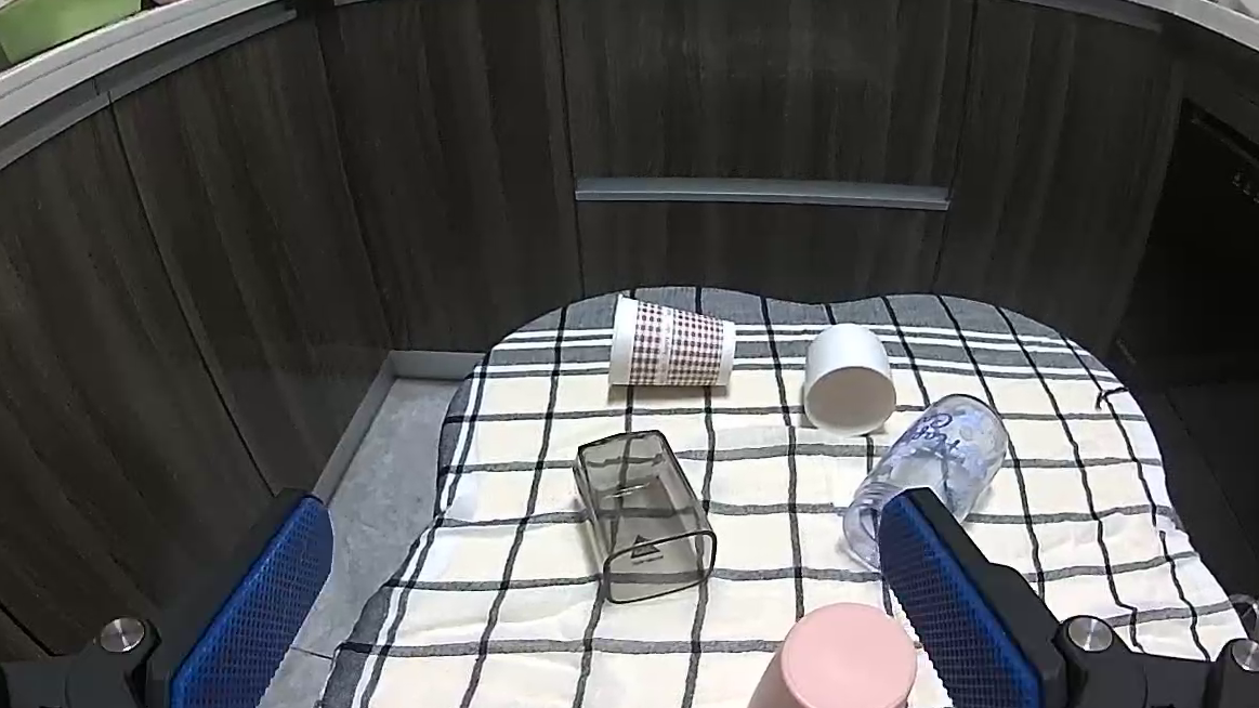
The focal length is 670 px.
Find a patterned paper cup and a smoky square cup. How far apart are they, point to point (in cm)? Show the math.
Patterned paper cup: pixel (671, 343), depth ≈ 49.8 cm
Smoky square cup: pixel (644, 516), depth ≈ 35.7 cm
Offset across the image ≈ 9.3 cm
Depth offset = 49.8 - 35.7 = 14.1 cm
Distance = √(offset across the image² + depth offset²) = √(9.3² + 14.1²) = 16.9 cm
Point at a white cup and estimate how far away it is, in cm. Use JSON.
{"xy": [850, 379], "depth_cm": 44.4}
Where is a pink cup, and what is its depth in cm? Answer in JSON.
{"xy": [823, 704], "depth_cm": 21.0}
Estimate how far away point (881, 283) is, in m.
1.03
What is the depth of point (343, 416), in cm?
105.7
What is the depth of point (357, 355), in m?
1.11
